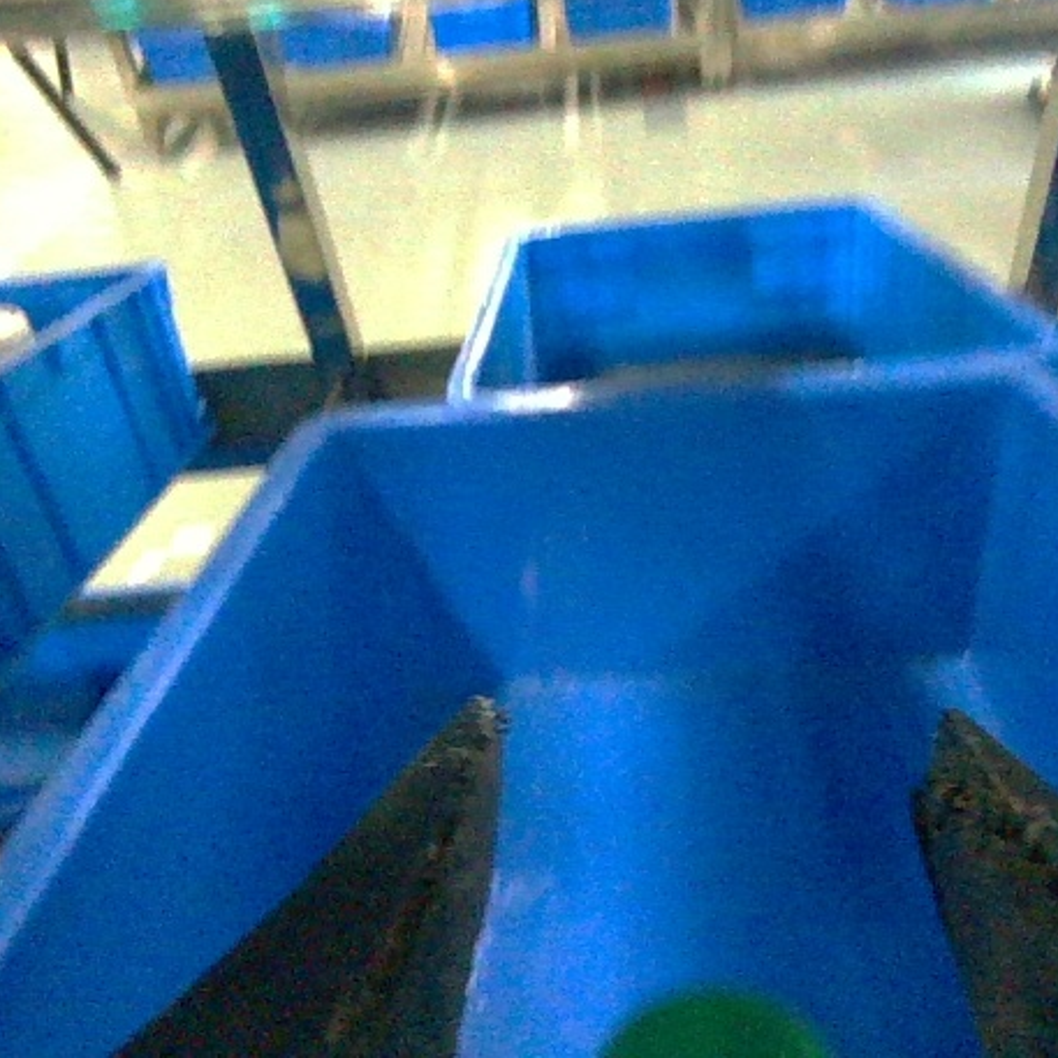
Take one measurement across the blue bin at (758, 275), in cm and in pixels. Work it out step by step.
Real span ~ 13.1 cm
Opposite edges: (755, 212), (763, 356)
Span in the image = sqrt((763 - 755)**2 + (356 - 212)**2) = 144 px
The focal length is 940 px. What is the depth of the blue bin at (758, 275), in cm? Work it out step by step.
Distance = focal length * real span / span in the image = 940 * 13.1 / 144 = 85.5 cm
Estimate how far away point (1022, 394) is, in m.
0.428
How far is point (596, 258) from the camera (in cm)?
84.7
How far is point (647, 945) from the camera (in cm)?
39.5
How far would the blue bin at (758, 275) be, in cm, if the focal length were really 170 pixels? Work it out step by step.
Distance = focal length * real span / span in the image = 170 * 13.1 / 144 = 15.5 cm
